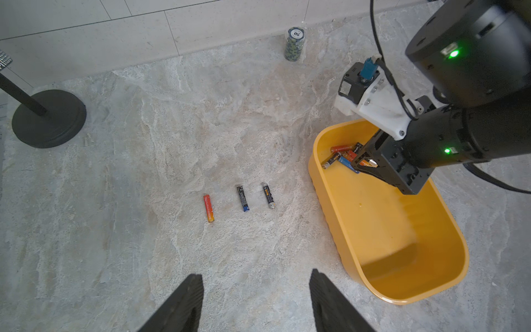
the shallow yellow plastic storage box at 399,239 left-right offset from the fingertips: Right: 233 millimeters.
the dark battery at 240,187 lateral side relative to the gripper: Left.
sensor-to-dark battery at 240,187 distance: 313 millimeters.
approach-axis distance from fingertips to the shallow yellow plastic storage box: 166 millimeters.
